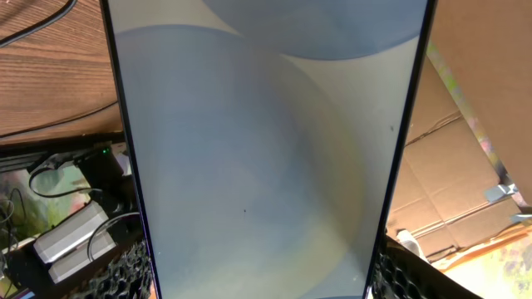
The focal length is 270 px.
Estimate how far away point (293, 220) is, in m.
0.09
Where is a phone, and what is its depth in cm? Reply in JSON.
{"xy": [267, 84], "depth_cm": 7.0}
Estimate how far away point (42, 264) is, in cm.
54.4
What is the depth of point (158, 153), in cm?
7.7
